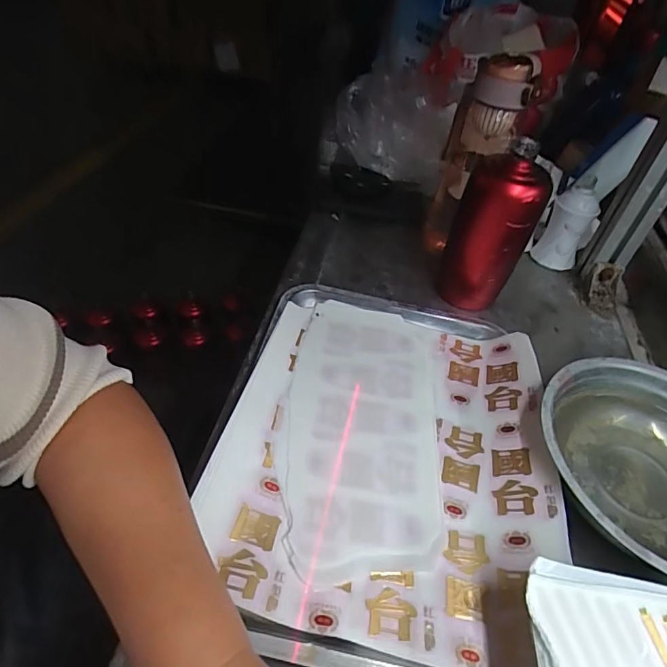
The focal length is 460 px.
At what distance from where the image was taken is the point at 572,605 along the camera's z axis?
271mm

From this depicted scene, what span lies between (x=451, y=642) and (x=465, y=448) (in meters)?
0.151

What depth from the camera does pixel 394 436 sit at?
40.6 cm

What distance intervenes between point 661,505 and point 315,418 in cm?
30.2

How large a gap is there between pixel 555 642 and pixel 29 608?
345 millimetres

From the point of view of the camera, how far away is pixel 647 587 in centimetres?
28.4

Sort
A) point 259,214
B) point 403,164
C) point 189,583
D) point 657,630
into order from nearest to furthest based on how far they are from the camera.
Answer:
point 189,583 < point 657,630 < point 403,164 < point 259,214

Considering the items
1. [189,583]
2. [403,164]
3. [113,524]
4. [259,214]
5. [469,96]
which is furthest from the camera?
[259,214]

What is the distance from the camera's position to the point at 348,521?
0.349 meters

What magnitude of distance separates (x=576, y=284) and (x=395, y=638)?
1.607 ft

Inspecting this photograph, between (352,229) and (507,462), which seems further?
(352,229)

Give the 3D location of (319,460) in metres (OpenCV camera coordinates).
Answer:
(-0.012, 0.106, 0.380)

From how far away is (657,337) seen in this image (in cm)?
61.1

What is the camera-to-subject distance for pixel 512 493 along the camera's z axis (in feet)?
1.205

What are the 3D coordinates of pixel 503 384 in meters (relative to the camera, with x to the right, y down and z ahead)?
(0.165, 0.050, 0.446)

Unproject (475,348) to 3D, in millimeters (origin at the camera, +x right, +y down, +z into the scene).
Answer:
(153, 16, 492)

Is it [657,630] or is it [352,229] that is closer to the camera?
[657,630]

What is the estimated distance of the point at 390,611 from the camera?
1.011ft

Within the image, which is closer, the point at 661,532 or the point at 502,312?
the point at 661,532

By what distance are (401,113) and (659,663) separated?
0.736 m

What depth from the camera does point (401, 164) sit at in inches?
30.27

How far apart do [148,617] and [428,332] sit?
38.2cm

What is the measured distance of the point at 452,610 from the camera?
1.023 feet
